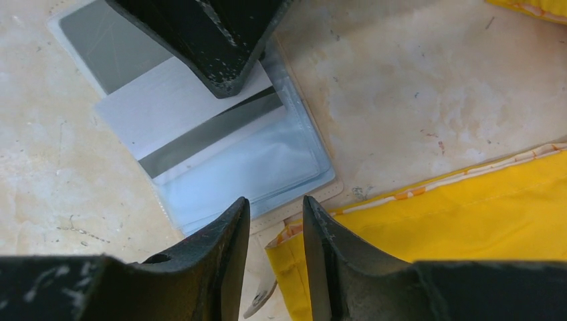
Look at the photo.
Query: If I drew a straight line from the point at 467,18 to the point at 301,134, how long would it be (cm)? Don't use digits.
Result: Eleven centimetres.
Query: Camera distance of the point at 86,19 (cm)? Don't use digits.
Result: Fifteen centimetres.
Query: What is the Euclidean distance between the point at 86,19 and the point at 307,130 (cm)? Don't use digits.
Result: Thirteen centimetres.
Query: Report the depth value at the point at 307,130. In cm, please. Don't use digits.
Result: Sixteen centimetres.
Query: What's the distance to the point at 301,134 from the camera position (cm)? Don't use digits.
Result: Sixteen centimetres.
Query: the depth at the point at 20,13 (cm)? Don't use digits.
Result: Fifteen centimetres.
